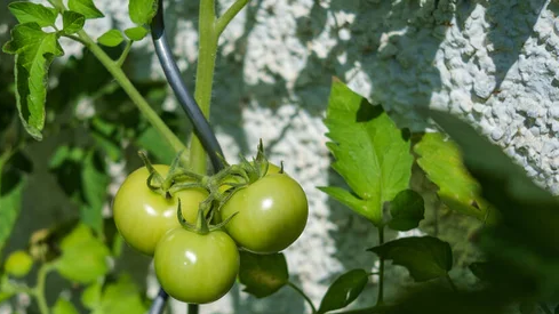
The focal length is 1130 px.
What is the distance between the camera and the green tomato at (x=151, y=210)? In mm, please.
about 562 mm
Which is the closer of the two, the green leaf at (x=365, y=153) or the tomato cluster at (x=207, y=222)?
the tomato cluster
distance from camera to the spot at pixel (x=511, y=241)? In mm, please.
about 371 mm
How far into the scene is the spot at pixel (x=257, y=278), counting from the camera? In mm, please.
about 653 mm
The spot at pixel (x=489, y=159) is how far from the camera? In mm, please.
about 373 mm
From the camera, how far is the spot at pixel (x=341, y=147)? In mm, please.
about 632 mm
